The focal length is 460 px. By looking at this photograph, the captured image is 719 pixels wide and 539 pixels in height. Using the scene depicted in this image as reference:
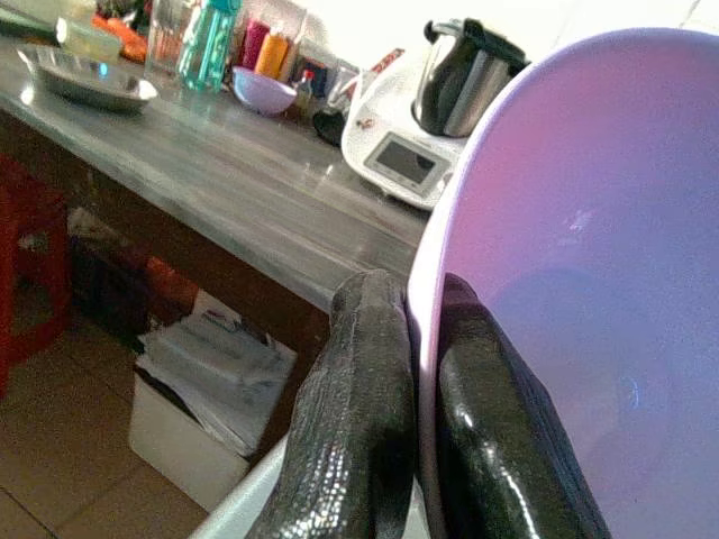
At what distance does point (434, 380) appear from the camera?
0.066 meters

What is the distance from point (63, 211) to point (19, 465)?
0.492 metres

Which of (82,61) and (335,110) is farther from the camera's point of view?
(335,110)

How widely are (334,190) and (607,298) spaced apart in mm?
552

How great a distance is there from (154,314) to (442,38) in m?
0.936

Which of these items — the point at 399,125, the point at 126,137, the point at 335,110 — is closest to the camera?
the point at 126,137

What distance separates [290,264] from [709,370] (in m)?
0.313

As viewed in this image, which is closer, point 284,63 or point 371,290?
point 371,290

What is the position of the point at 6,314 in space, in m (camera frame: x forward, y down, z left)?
(0.862, 0.100, 0.675)

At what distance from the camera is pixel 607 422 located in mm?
140

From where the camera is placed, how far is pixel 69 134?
0.454 m

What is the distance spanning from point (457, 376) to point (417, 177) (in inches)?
27.20

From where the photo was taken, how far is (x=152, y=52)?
0.804 m

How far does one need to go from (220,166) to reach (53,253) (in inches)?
25.07

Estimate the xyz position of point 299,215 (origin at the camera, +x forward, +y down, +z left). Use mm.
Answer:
(514, -54, 68)

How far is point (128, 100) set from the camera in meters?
0.567

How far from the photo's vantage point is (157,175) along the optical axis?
45.0cm

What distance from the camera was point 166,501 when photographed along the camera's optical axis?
89.3 cm

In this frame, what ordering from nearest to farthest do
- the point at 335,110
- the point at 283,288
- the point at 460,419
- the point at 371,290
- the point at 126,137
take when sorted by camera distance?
1. the point at 460,419
2. the point at 371,290
3. the point at 283,288
4. the point at 126,137
5. the point at 335,110

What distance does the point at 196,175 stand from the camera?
1.609ft

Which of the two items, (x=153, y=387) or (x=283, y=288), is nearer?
(x=283, y=288)

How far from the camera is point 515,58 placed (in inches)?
28.28

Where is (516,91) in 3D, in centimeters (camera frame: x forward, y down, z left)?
(8.2, -3.1, -2.9)
